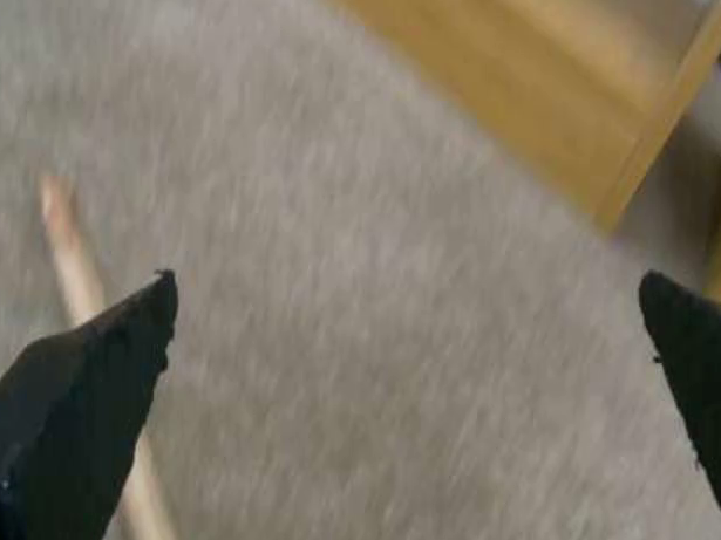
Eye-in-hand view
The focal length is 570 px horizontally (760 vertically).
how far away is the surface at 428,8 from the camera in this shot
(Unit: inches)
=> 21.3
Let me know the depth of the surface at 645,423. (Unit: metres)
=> 0.386
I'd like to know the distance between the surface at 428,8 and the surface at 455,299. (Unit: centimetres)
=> 24.8
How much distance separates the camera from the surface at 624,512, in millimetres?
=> 338
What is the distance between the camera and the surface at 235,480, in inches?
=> 10.8
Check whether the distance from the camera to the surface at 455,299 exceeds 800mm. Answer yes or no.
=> no
